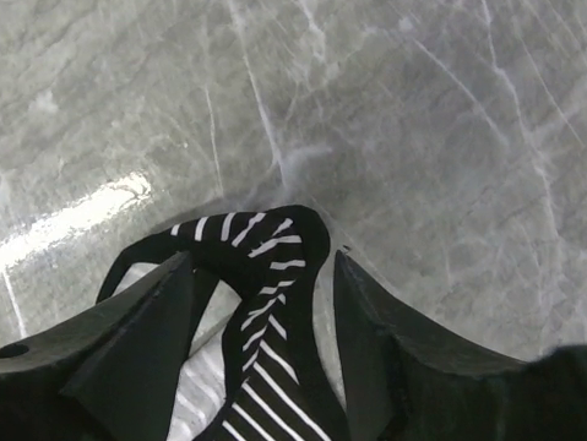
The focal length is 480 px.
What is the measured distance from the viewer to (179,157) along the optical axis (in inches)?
7.33

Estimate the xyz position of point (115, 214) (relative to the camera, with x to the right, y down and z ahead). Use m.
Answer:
(-0.070, -0.002, 0.188)

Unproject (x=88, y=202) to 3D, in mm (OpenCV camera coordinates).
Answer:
(-81, -7, 187)

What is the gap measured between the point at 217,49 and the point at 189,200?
5.9cm

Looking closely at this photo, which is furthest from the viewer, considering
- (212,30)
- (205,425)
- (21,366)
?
(205,425)

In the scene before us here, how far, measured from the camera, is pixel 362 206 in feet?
0.645

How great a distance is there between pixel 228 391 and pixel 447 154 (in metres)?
0.134

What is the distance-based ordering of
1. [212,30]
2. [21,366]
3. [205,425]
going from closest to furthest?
1. [21,366]
2. [212,30]
3. [205,425]

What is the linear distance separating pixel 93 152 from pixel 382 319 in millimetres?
138

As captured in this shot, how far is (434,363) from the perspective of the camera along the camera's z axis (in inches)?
2.71

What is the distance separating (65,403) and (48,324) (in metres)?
0.152

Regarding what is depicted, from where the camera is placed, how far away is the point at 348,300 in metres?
0.110

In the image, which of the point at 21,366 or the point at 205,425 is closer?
the point at 21,366

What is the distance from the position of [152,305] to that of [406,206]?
0.125m

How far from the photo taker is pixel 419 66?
187mm

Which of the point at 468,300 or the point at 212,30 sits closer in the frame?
the point at 212,30

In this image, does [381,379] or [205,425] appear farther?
[205,425]

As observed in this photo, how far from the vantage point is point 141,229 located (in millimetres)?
191

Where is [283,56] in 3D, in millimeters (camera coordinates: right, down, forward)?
(-4, -63, 182)

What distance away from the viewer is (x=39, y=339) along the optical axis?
0.268ft

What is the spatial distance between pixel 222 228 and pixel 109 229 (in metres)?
0.045

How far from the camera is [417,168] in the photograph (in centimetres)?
19.6

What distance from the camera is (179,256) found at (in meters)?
0.140
